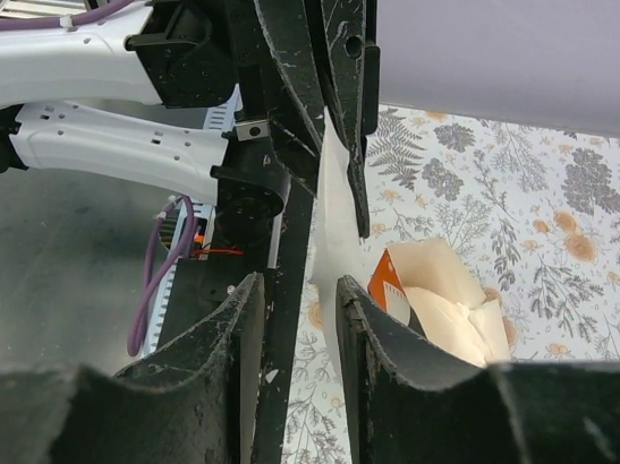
**Find the real distance, not the image one, between the spot at (317, 86) and the spot at (569, 224). Use a full sentence.**
A straight line from the spot at (317, 86) to the spot at (569, 224) would be 0.542 m long.

**What depth would a depth sensor at the camera report for the spot at (275, 453)? Use a full sentence.**
In camera coordinates, the spot at (275, 453) has a depth of 0.428 m.

**How far are the spot at (446, 211) and the spot at (49, 351) from each other? Use a full sentence.**
The 3D distance between the spot at (446, 211) and the spot at (49, 351) comes to 0.497 m.

**What is the depth value of the spot at (317, 86)? Use a full sentence.**
The distance from the camera to the spot at (317, 86) is 0.189 m.

**How far does the camera sit from the spot at (446, 211)? Use a full sentence.**
The distance between the camera and the spot at (446, 211) comes out to 0.595 m.

**When you look at this picture and think about how far things are from the camera, which would you say is nearer, the spot at (49, 351) or the spot at (571, 274)? Use a full sentence.**
Between the spot at (49, 351) and the spot at (571, 274), the lens is nearest to the spot at (49, 351).

**distance from the spot at (275, 453) to the spot at (571, 274)? Use a full sentence.**
The vector from the spot at (275, 453) to the spot at (571, 274) has a length of 0.420 m.

